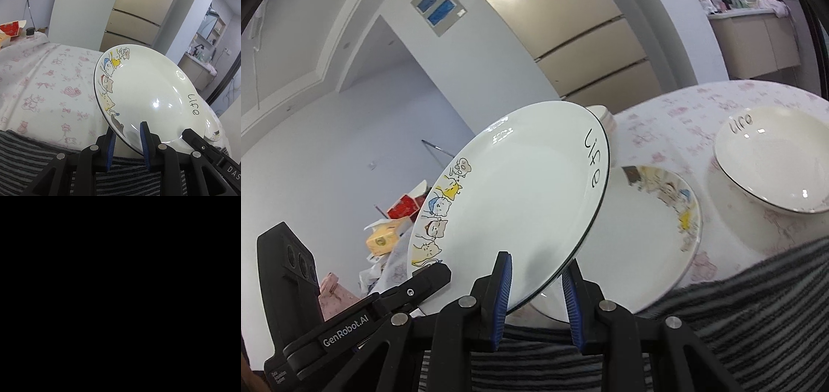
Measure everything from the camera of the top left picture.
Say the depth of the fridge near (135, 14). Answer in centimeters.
88.1 centimeters

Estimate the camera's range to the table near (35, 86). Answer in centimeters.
24.1 centimeters

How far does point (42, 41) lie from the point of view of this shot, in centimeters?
36.9 centimeters

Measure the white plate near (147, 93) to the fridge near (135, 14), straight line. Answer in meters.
1.055 meters

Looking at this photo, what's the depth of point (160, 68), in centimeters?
23.4 centimeters

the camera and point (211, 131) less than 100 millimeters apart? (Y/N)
N

